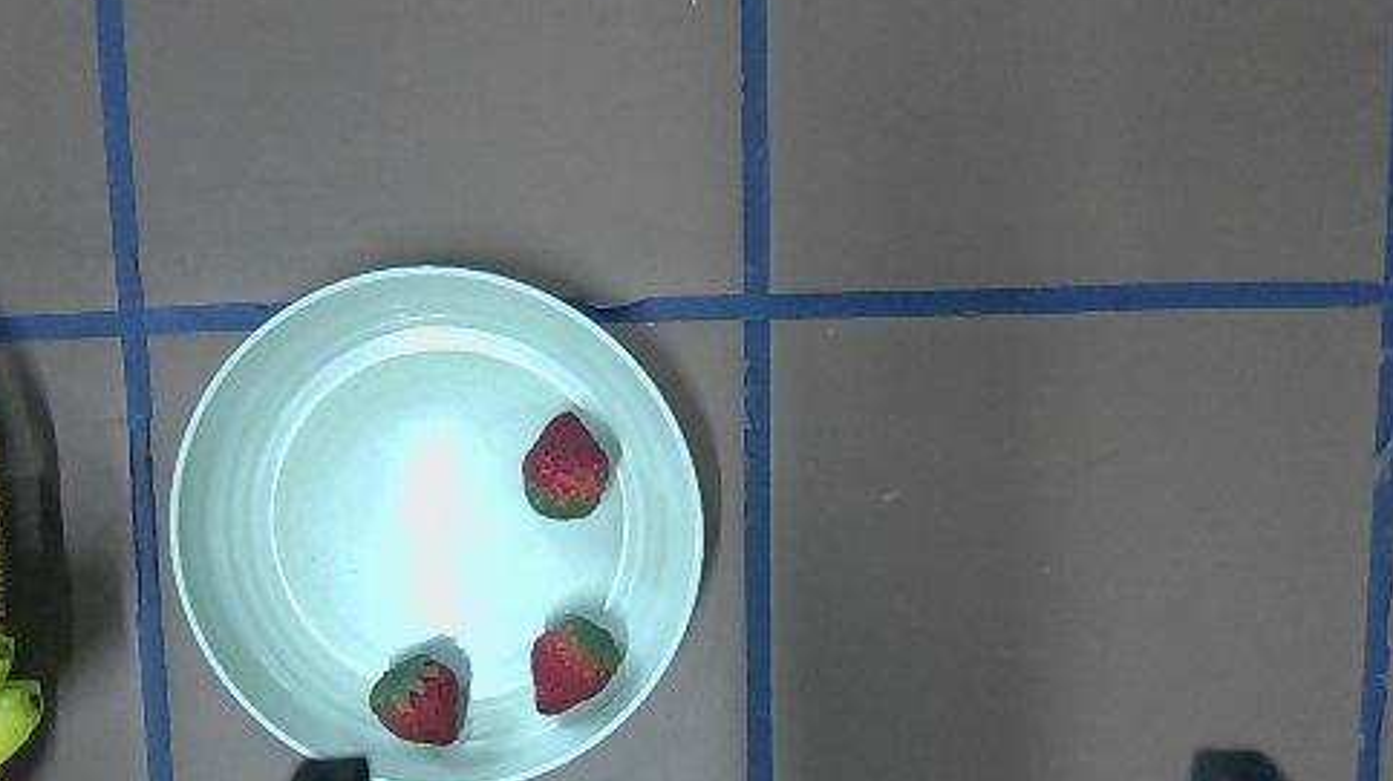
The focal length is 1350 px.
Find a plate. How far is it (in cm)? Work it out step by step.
Pixel: (359, 531)
Edge pixels: (171, 530), (702, 530)
Span in pixels = 702 - 171 = 531 px
Physical span ≈ 19.6 cm
Depth = focal length × physical span / span in pixels = 1350 × 19.6 / 531 = 49.8 cm
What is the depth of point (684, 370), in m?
0.512
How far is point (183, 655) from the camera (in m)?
0.531
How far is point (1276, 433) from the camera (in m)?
0.509
